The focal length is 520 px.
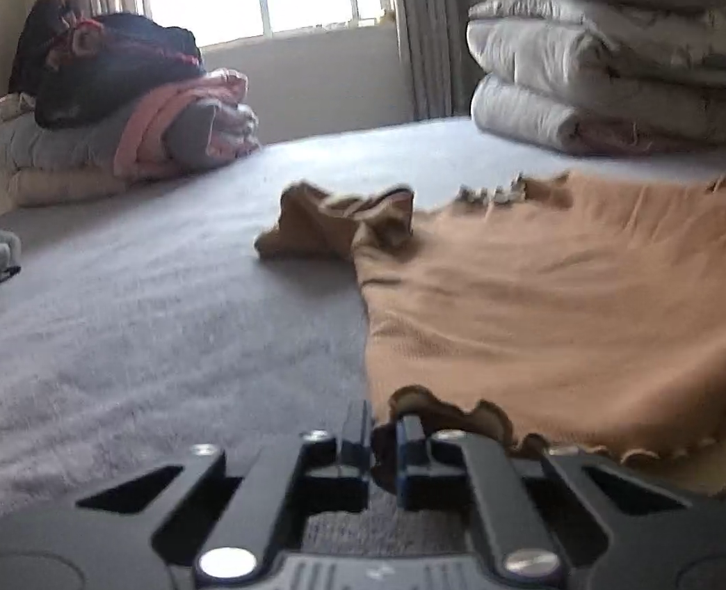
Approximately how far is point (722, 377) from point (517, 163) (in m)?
0.716

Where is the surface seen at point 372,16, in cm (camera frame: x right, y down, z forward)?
(4.1, -151.0, 254.2)

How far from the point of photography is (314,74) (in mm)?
2488

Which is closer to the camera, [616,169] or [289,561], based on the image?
[289,561]

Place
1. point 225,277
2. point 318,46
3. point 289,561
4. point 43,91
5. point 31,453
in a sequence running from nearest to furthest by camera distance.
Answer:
point 289,561 → point 31,453 → point 225,277 → point 43,91 → point 318,46

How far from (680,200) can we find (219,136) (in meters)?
1.219

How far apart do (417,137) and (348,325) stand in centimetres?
106.2

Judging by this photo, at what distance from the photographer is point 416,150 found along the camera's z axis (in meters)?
1.112

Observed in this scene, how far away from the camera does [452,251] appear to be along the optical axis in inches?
17.18

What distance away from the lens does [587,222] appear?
465mm

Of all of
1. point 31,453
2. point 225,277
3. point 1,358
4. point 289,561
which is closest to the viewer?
point 289,561

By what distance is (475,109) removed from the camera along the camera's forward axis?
1.262m

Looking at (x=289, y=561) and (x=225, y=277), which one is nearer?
(x=289, y=561)

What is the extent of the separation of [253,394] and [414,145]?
992 mm

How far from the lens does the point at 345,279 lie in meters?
0.437

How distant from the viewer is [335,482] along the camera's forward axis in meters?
0.097

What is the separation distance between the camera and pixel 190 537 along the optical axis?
0.243 ft

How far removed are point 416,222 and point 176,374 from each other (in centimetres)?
30.3

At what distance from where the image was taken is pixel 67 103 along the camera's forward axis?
109.9cm

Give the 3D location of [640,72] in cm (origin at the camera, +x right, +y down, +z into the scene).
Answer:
(49.5, -39.9, 77.4)

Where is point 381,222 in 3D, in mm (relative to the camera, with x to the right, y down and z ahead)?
(16, -65, 465)

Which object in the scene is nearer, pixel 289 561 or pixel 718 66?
pixel 289 561

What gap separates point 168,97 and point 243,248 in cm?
83.5
